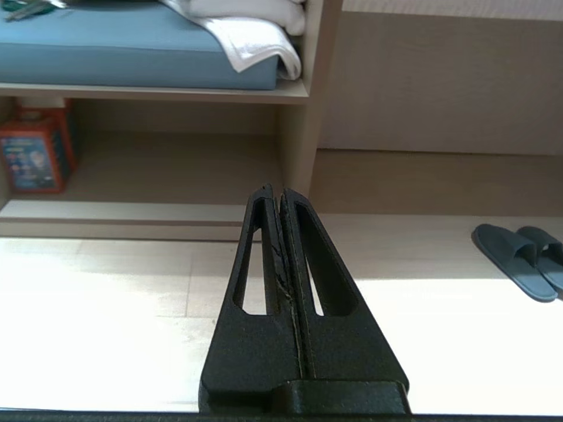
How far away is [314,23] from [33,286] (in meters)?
0.87

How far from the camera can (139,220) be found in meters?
0.97

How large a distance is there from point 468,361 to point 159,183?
0.90 metres

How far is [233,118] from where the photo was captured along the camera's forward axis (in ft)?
4.35

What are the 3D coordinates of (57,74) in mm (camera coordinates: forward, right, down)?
(743, -464, -284)

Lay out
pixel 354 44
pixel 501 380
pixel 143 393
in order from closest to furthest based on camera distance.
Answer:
pixel 143 393
pixel 501 380
pixel 354 44

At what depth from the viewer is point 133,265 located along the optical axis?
945 mm

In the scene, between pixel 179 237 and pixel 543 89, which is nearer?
pixel 179 237

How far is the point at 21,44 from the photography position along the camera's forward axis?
2.318 feet

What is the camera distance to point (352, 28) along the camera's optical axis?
1232 millimetres

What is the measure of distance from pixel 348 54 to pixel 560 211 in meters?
0.87

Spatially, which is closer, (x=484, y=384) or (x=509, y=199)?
(x=484, y=384)

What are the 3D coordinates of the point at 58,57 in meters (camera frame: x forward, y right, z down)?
(0.726, -0.450, -0.311)

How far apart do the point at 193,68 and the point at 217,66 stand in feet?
0.17

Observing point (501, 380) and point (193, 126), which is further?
point (193, 126)

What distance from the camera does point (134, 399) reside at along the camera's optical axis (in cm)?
69.1

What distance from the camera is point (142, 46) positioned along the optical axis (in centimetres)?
74.4

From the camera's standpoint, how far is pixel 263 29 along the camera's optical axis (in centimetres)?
80.3

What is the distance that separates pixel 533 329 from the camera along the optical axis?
934 mm

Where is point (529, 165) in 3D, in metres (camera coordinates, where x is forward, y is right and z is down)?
(1.520, 0.945, -0.174)

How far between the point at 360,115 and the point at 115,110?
87.2 centimetres

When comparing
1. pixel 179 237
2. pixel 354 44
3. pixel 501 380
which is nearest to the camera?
pixel 501 380

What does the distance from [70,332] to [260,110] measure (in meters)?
0.90
